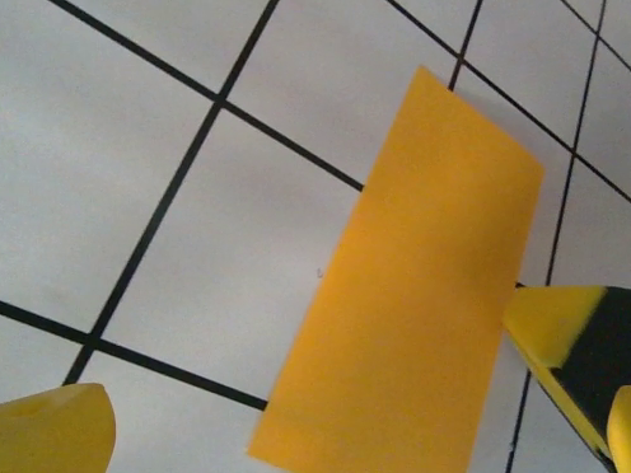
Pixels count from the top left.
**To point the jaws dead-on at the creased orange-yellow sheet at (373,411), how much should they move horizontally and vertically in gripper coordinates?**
right 0.007 m, down 0.092 m

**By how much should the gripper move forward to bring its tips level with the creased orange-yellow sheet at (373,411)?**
0.087 m

